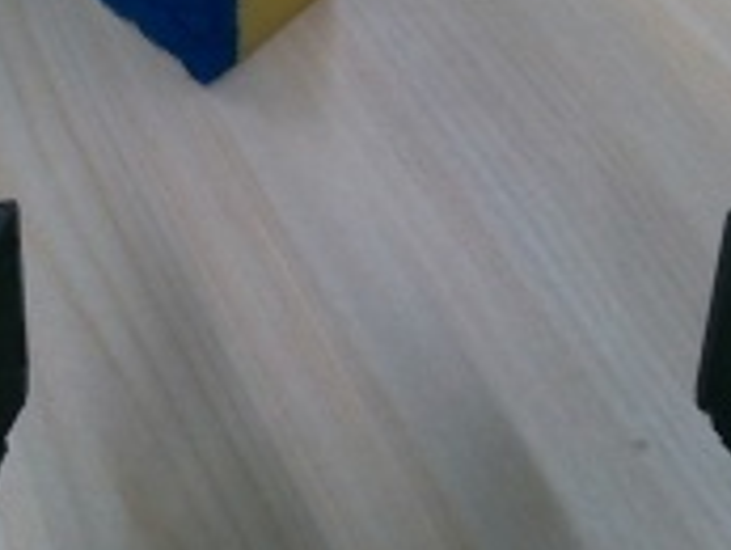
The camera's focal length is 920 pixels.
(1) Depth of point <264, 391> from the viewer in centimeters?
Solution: About 14 centimeters.
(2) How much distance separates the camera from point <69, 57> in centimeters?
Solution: About 15 centimeters.
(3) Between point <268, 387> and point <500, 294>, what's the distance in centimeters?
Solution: About 4 centimeters.
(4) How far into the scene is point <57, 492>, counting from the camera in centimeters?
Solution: About 13 centimeters.
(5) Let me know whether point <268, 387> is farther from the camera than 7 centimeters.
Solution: Yes.
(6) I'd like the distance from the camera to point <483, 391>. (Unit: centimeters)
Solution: About 14 centimeters.
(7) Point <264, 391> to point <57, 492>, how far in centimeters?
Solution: About 3 centimeters.
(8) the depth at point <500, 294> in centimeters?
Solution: About 15 centimeters.
